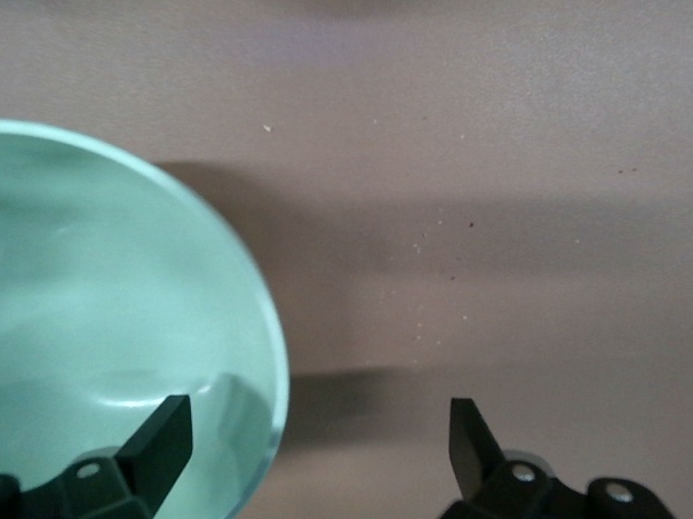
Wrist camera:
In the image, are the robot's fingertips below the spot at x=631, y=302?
yes

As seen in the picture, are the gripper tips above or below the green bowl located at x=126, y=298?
below

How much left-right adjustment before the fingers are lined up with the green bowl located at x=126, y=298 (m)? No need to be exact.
0.07 m to the left

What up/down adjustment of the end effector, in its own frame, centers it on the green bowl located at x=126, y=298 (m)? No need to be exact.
0.04 m up

